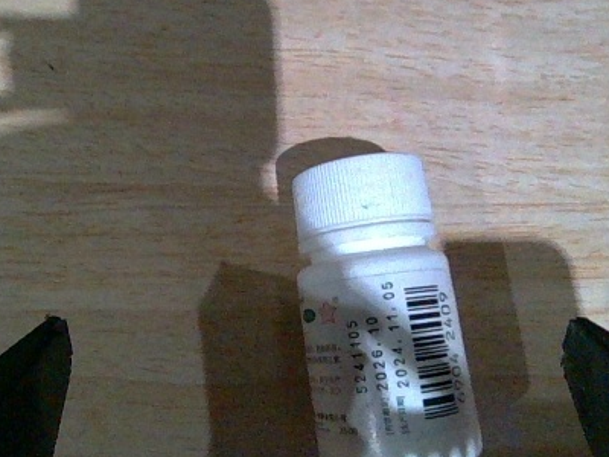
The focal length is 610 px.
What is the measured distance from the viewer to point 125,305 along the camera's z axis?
0.424ft

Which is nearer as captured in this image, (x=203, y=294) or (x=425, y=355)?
(x=425, y=355)

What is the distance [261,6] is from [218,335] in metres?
0.078

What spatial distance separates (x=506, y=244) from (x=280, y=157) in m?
0.054

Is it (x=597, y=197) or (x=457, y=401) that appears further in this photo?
(x=597, y=197)

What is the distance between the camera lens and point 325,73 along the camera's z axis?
0.465 feet

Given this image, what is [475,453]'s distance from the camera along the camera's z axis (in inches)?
4.34

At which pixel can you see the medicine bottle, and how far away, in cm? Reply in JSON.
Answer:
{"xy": [385, 352], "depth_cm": 10.6}

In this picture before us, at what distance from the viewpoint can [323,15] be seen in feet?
0.472

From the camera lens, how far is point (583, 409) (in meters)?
0.101

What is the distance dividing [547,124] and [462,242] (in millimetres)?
36

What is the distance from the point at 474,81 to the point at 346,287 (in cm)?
6.6

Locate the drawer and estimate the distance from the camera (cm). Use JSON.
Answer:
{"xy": [79, 63], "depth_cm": 13.8}

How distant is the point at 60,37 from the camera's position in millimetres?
139

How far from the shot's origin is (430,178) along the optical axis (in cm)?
14.0

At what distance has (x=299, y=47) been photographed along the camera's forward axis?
0.467 feet

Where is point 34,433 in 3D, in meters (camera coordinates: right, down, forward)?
(-0.039, 0.030, 0.086)

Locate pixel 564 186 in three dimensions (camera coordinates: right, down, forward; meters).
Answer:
(0.059, -0.010, 0.142)

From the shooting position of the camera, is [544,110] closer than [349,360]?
No
